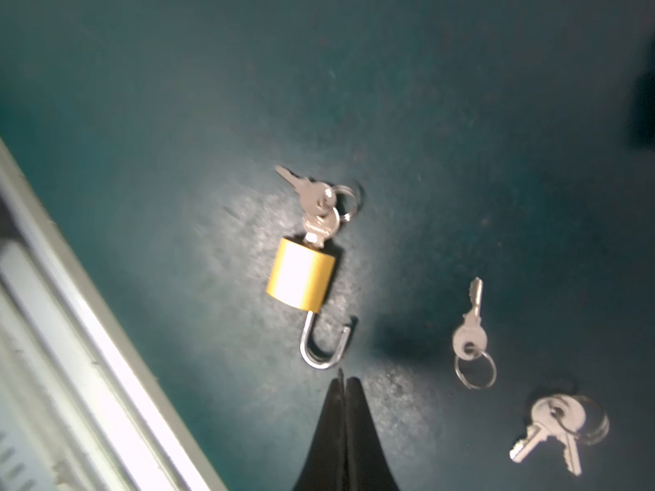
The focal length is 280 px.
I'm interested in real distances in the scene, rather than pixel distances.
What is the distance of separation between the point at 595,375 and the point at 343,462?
0.104m

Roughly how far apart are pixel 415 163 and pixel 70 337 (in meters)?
0.206

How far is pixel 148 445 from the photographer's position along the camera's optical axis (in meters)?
0.162

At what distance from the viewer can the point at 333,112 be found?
0.380ft

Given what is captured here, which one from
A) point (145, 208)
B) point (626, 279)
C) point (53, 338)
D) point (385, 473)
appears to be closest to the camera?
point (385, 473)

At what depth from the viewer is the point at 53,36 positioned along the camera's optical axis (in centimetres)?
15.1

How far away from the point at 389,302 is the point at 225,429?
0.345ft

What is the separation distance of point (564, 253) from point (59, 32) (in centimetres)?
25.7

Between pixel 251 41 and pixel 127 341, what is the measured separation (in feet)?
0.516

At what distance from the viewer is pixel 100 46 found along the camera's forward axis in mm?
144

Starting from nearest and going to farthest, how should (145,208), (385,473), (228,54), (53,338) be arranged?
(385,473) < (228,54) < (145,208) < (53,338)

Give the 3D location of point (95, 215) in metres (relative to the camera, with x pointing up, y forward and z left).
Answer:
(0.016, 0.156, 0.123)

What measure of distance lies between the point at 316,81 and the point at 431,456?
15.9 centimetres

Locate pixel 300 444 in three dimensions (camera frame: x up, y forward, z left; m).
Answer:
(-0.089, 0.136, 0.012)

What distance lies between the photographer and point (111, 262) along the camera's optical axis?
15.6 centimetres

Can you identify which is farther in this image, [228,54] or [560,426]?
[228,54]

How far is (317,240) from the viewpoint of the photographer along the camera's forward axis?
0.401 ft

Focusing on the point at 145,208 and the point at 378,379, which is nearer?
the point at 378,379

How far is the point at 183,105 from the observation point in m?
0.135

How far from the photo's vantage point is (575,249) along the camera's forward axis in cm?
9.7

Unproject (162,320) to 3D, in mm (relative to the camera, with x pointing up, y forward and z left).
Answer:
(-36, 151, 85)

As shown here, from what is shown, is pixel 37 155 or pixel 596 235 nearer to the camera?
pixel 596 235

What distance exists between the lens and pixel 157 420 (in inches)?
6.21
